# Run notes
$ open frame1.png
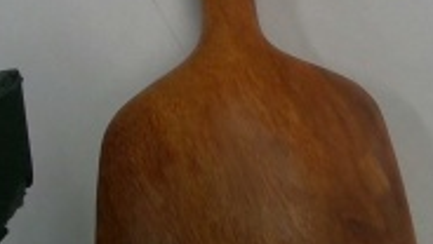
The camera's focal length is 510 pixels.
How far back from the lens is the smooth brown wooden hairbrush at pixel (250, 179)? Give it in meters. 0.131 metres.
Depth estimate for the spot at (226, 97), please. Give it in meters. 0.140 metres.
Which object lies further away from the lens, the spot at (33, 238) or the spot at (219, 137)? The spot at (33, 238).
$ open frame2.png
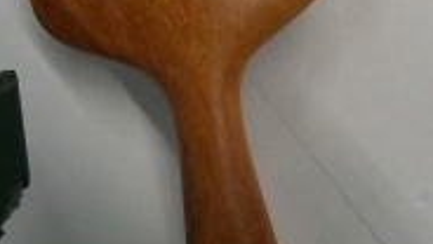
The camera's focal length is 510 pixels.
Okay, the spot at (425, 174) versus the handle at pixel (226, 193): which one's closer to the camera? The handle at pixel (226, 193).
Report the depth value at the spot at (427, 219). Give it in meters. 0.152 metres.
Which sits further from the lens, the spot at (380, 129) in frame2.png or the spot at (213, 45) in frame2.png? The spot at (380, 129) in frame2.png.
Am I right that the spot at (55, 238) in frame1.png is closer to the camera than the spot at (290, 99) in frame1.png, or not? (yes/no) No.
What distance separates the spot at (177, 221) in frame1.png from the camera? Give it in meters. 0.131 metres.
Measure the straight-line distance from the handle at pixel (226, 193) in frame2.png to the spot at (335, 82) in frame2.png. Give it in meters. 0.069 metres.
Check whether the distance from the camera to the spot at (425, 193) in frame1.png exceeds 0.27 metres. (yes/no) No.
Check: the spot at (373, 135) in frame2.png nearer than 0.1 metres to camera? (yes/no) No.
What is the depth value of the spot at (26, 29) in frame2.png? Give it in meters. 0.164 metres.
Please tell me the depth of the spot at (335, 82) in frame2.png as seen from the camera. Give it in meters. 0.158 metres.
